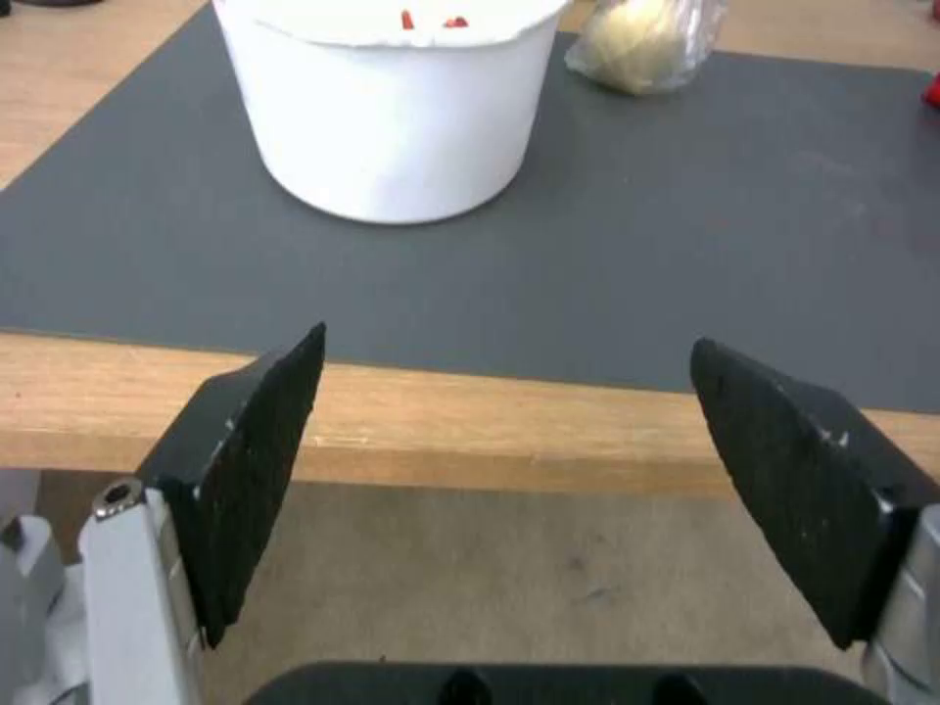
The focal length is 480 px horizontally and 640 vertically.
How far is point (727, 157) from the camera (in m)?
0.377
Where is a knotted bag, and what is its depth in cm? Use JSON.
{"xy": [642, 45], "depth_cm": 38.4}
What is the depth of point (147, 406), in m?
0.206
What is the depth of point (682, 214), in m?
0.325
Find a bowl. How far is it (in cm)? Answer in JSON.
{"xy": [392, 107], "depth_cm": 23.8}
